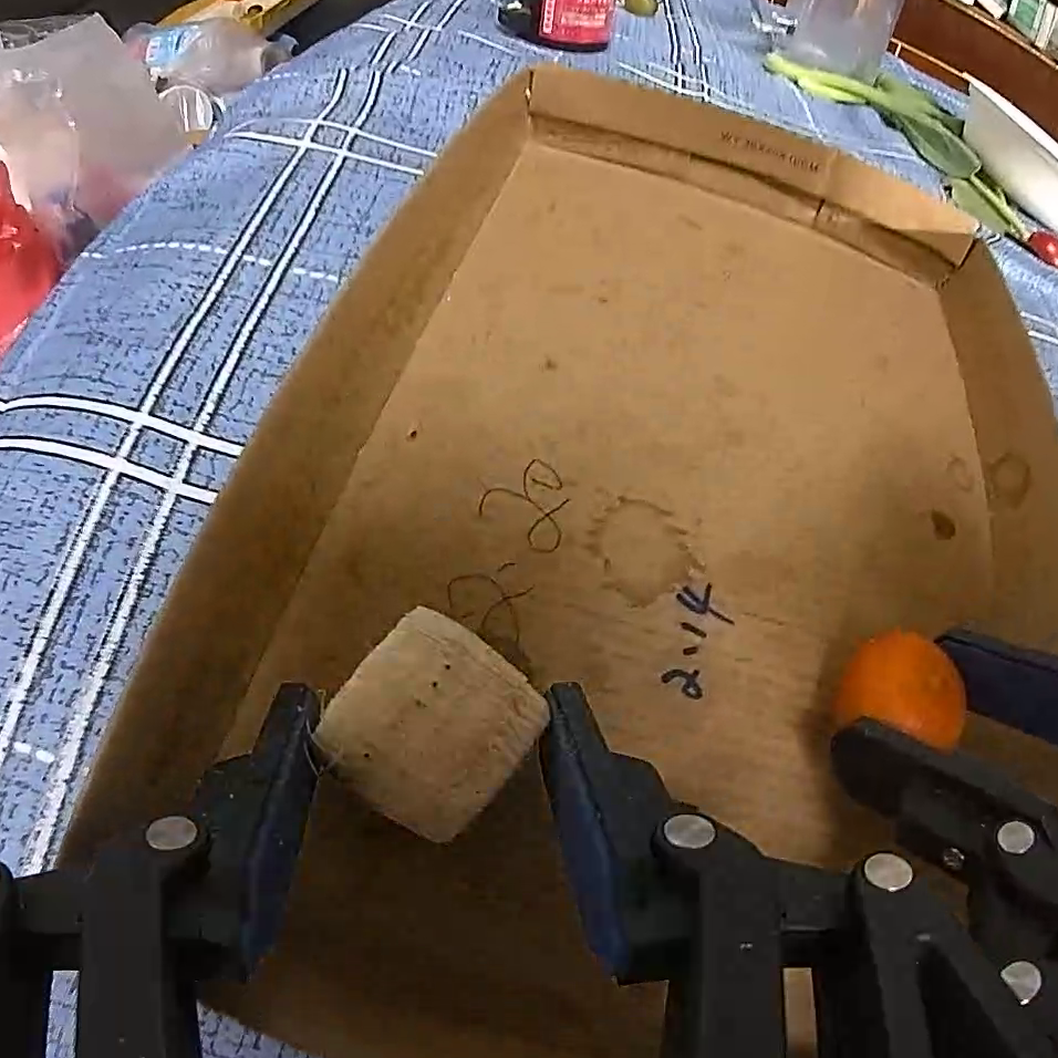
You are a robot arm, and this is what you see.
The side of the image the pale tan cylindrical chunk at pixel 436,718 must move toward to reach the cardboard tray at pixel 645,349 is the right.
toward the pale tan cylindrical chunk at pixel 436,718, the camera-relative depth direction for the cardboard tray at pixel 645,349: closer
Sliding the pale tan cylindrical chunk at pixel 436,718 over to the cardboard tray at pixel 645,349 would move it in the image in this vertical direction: up.
